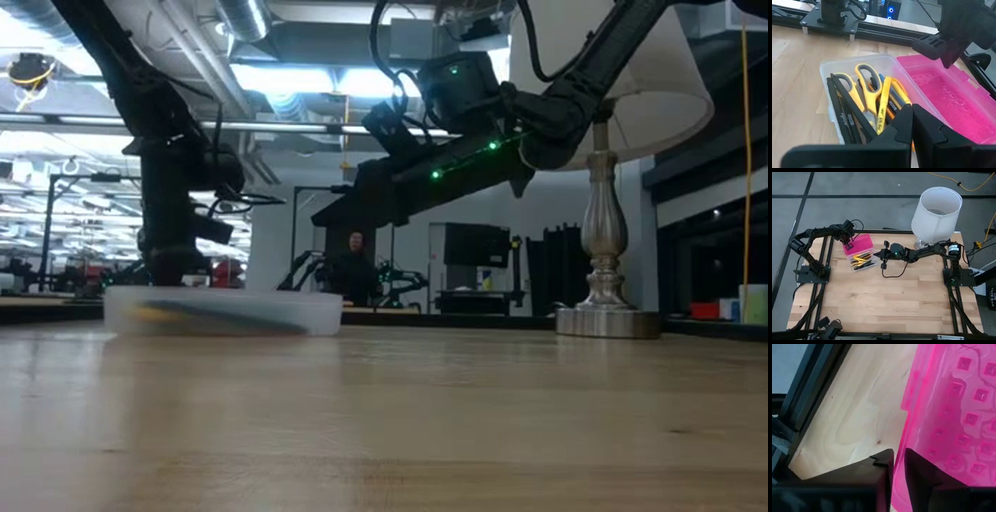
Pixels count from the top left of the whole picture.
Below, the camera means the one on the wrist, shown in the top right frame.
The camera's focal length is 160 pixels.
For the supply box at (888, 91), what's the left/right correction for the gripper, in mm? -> About 26 millimetres left, I think.
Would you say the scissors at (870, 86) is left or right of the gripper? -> Left.
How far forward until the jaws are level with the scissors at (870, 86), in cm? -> Around 14.8 centimetres forward.
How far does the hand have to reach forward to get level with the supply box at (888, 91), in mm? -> The supply box at (888, 91) is 139 millimetres ahead.
